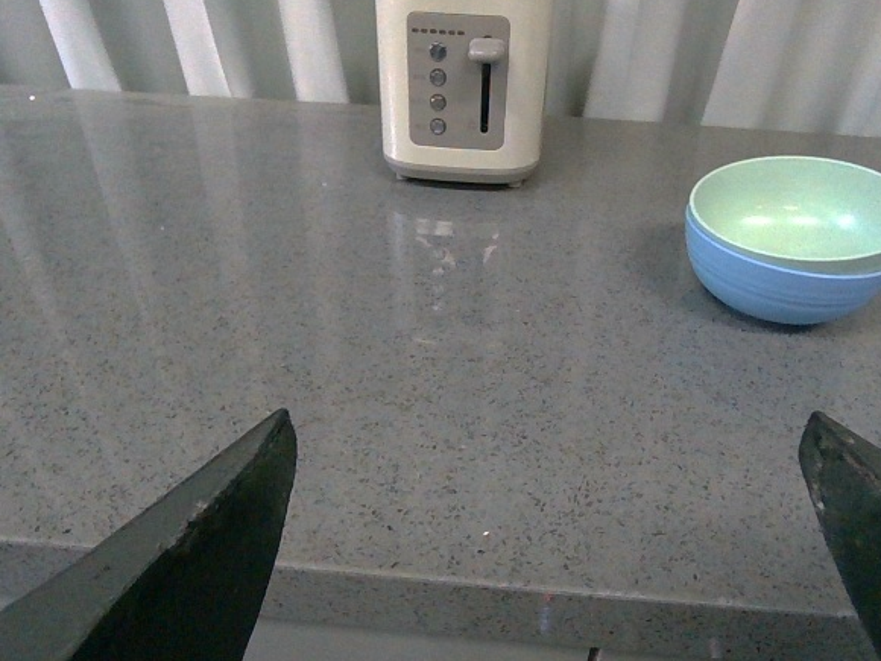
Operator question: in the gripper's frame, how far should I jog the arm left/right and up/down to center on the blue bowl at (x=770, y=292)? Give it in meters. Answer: Right 0.167 meters and down 0.109 meters
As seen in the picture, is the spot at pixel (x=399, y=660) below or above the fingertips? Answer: Below
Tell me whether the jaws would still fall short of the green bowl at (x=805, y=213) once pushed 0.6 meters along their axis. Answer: No
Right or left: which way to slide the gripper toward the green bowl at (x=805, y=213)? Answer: Right
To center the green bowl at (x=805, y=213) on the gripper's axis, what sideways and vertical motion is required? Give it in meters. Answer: Right 0.232 meters and down 0.097 meters
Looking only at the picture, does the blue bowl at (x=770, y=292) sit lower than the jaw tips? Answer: No
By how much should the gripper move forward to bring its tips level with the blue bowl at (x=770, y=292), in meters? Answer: 0.248 meters
